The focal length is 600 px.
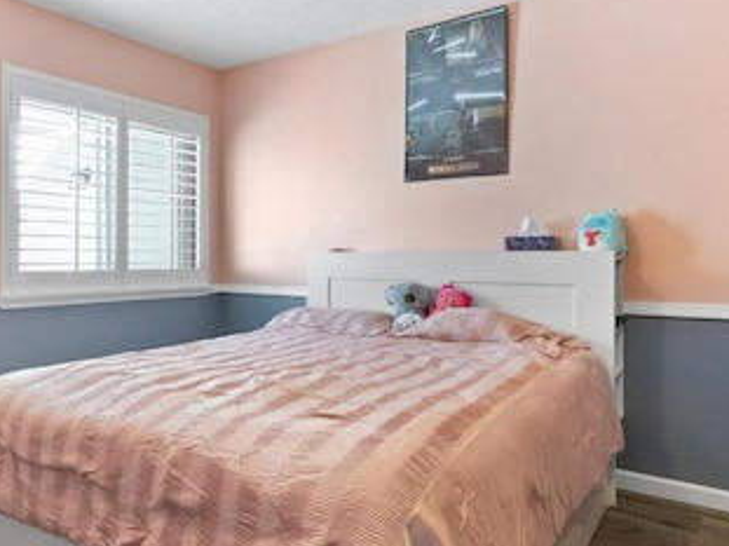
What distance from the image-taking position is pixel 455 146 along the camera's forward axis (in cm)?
360

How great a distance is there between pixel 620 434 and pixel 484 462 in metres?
1.59

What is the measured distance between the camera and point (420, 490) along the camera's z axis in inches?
49.3

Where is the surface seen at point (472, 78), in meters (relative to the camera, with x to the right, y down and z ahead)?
(0.57, -1.11, 3.53)

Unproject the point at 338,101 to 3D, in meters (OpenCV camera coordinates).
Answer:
(-0.21, -1.15, 3.99)

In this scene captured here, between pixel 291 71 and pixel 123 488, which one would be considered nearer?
pixel 123 488

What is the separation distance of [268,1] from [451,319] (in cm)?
201

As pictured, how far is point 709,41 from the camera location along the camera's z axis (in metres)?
3.04

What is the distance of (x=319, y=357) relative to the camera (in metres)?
2.57

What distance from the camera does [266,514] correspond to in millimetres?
1208

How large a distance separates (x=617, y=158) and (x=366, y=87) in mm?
1515

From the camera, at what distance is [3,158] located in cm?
293

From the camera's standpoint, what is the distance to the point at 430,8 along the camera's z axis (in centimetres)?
353

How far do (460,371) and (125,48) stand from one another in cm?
298

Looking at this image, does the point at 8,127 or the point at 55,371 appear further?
the point at 8,127

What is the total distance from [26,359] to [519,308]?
268 cm

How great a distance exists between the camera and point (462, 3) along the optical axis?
11.5ft

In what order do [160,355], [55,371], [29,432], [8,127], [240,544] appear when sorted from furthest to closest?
[8,127], [160,355], [55,371], [29,432], [240,544]

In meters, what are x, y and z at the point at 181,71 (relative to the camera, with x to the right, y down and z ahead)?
(-1.35, -1.47, 4.13)

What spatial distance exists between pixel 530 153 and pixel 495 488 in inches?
91.3

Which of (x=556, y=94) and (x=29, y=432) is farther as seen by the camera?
(x=556, y=94)

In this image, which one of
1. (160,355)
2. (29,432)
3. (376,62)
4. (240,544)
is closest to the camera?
(240,544)

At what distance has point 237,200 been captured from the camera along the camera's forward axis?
4.46 metres
